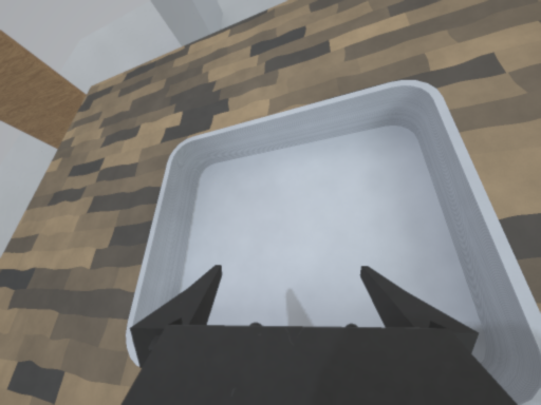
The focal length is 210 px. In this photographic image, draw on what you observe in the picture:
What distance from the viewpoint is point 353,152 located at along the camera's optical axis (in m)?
0.255

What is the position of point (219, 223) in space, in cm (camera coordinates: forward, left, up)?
(28.2, 6.8, -2.7)

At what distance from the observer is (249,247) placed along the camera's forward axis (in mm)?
253

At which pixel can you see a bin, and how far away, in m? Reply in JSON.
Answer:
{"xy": [338, 217], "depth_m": 0.230}

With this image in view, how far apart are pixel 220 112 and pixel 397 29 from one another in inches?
11.81

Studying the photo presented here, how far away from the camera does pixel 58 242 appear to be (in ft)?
1.294

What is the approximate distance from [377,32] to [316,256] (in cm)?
35.2

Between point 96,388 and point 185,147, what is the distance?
0.314 m

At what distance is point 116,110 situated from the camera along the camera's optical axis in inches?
20.65

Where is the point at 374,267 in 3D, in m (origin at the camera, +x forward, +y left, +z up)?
(0.200, -0.099, -0.062)

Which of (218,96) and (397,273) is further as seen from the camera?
(218,96)

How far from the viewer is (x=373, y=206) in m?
0.222

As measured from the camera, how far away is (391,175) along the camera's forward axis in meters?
0.228

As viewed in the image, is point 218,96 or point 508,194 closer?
point 508,194

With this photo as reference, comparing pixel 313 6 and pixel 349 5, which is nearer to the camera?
pixel 349 5

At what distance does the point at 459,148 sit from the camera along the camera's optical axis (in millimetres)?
164

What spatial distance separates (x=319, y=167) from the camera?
0.861ft

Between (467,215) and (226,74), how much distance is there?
439 millimetres
